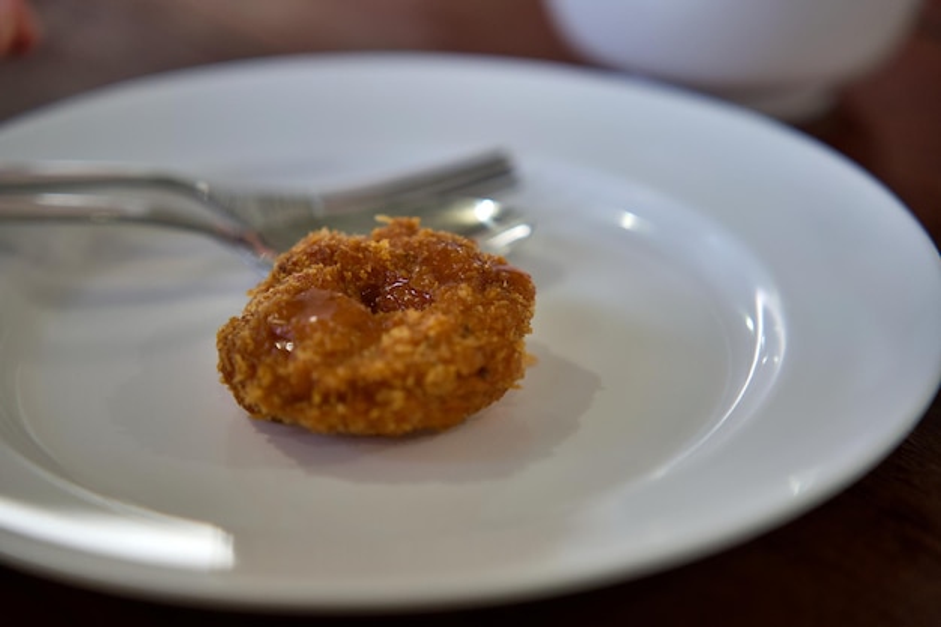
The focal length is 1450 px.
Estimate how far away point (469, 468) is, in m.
0.228
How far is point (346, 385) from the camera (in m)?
0.231
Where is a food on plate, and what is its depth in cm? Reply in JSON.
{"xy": [379, 333], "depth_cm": 23.9}
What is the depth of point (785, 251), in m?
0.278
